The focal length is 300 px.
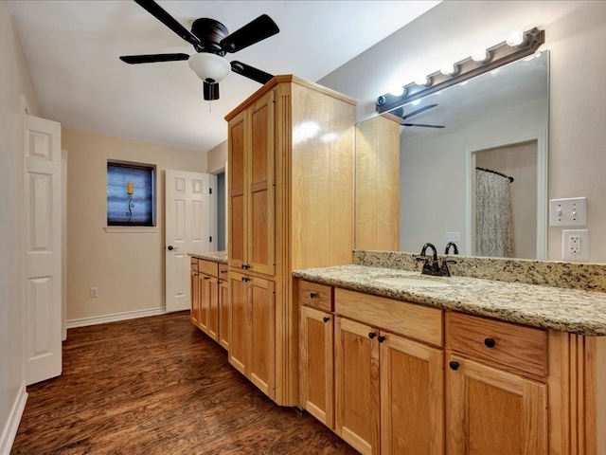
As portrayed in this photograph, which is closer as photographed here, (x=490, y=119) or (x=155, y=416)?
(x=490, y=119)

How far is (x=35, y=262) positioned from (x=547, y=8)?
349 cm

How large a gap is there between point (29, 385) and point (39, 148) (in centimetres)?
179

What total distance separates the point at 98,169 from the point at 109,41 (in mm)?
2238

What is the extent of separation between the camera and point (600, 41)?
1.20 meters

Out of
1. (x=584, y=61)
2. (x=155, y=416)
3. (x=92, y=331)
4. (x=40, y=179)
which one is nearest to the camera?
(x=584, y=61)

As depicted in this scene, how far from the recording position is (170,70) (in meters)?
2.40

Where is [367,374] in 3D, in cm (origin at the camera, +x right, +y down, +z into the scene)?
(30, 69, 138)

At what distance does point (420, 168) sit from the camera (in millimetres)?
1894

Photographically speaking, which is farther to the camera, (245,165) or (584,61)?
(245,165)

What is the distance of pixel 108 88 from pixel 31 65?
0.51m

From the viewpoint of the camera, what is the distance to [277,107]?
181 cm

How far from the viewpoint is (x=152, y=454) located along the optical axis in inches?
59.8

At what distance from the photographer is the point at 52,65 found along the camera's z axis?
2.32 metres

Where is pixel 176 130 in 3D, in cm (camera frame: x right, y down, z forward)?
(-160, -123, 375)

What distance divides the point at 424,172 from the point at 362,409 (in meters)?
1.39

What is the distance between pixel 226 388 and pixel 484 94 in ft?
8.19

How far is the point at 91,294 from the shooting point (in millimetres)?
3721

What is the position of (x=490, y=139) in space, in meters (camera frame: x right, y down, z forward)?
(0.99, -0.46, 1.57)

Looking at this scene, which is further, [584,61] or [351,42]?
[351,42]

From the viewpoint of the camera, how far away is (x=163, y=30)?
6.36ft

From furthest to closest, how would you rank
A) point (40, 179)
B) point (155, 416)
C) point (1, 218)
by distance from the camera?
point (40, 179) → point (155, 416) → point (1, 218)

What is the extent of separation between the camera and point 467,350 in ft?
3.37
